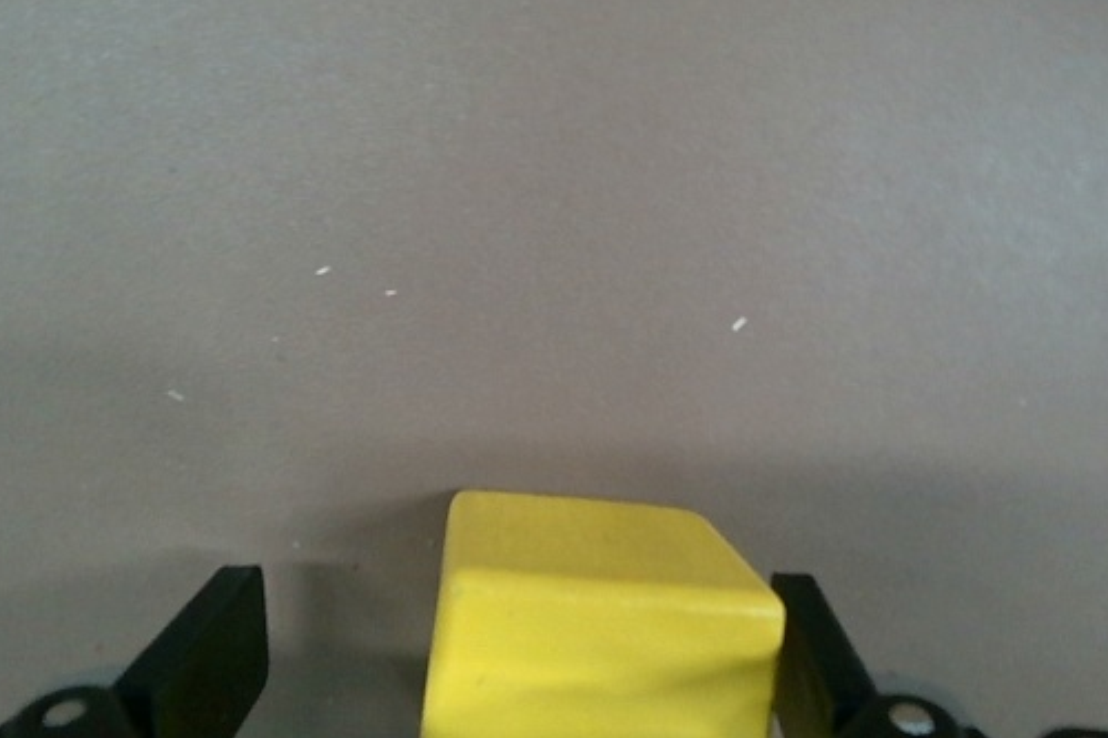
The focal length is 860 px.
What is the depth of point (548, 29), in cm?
16.4
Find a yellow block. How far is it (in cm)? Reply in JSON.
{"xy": [608, 639], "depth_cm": 11.5}
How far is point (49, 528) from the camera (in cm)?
15.4
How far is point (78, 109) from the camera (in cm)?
15.4
